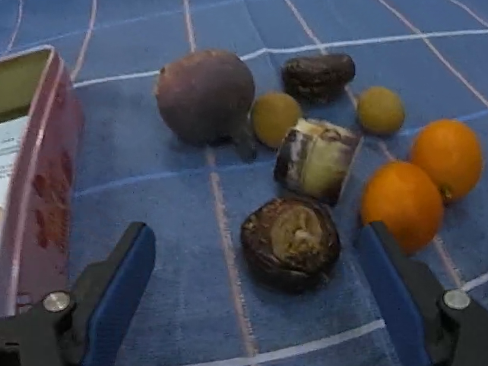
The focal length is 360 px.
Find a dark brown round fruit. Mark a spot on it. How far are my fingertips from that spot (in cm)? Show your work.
Where the fingertips would meet: at (256, 228), depth ≈ 13.1 cm
Dark brown round fruit: at (290, 243), depth ≈ 12.3 cm
Forward = object depth − fingertip depth = 12.3 − 13.1 = -0.8 cm
Right of the fingertips ≈ 1.2 cm
Down from the fingertips ≈ 0.4 cm
Distance = √(forward² + right² + down²) = √((-0.8)² + 1.2² + 0.4²) = 1.5 cm
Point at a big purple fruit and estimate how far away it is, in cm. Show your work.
Position in the image: (205, 95)
Opposite edges: (203, 146), (206, 48)
Size in the image = √((206 − 203)² + (146 − 48)²) = 98 px
True size ≈ 4.8 cm
Depth = focal length × true size ÷ size in the image = 360 × 4.8 ÷ 98 = 17.6 cm
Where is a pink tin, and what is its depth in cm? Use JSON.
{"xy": [42, 156], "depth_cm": 13.9}
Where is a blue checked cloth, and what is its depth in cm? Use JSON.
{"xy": [386, 13], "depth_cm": 29.0}
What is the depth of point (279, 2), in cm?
30.4
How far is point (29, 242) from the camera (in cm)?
11.1
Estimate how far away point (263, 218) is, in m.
0.133
